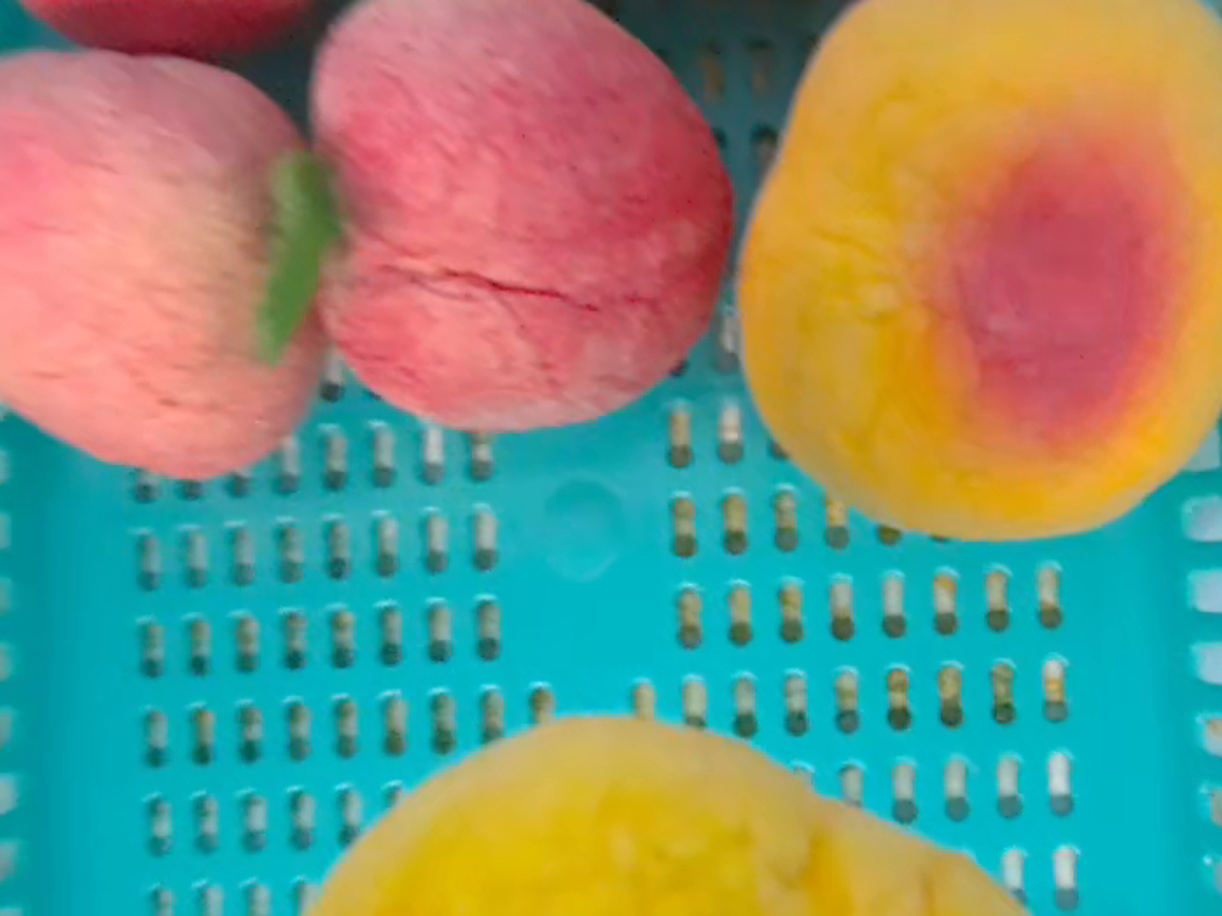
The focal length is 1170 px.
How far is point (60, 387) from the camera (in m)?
0.164
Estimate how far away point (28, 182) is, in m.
0.156
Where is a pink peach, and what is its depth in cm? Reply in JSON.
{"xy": [513, 135], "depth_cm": 15.0}
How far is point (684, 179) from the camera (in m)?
0.165
